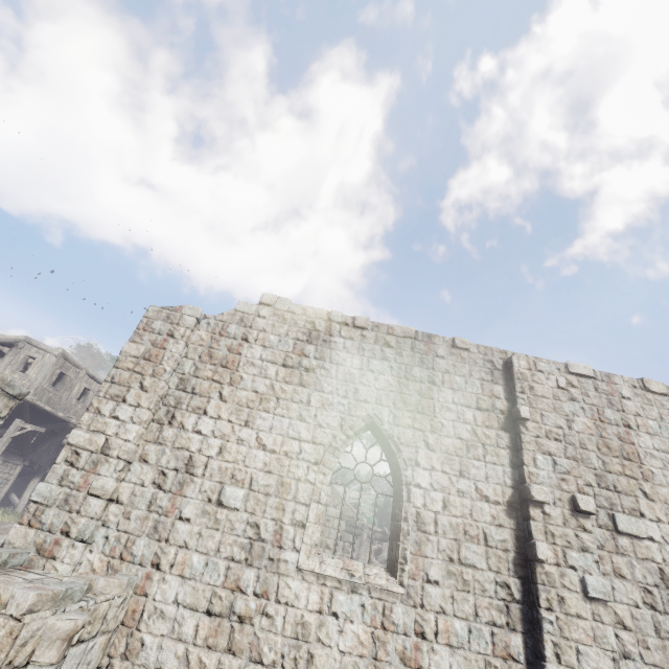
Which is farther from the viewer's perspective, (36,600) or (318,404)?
(318,404)

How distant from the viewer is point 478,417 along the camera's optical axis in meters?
8.20

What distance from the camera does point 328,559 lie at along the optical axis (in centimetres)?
670

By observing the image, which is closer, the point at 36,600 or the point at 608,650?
the point at 36,600

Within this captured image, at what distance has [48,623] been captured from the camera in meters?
4.12

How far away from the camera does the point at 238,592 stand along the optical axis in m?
6.16

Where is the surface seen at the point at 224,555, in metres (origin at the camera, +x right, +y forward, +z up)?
(-2.12, 6.42, -4.24)

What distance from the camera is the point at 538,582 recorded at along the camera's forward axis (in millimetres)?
6273

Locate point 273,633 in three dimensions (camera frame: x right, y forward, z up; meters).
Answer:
(-1.07, 5.88, -5.26)

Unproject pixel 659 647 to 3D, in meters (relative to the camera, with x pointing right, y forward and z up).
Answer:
(5.96, 6.14, -5.75)

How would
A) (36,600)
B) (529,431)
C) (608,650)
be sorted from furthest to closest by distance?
(529,431) > (608,650) > (36,600)

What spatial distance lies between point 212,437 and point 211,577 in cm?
259

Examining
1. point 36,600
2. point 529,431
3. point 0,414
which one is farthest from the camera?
point 0,414

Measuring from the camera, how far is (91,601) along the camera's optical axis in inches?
194

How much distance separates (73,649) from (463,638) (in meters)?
6.23

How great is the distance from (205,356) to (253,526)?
4.06 metres

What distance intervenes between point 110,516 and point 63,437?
73.6ft

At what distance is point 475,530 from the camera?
695 cm

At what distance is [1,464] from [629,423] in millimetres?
29024

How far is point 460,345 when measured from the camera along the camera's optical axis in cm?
924

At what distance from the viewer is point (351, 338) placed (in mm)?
9164

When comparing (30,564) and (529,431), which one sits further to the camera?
(529,431)

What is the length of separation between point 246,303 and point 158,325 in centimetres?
227
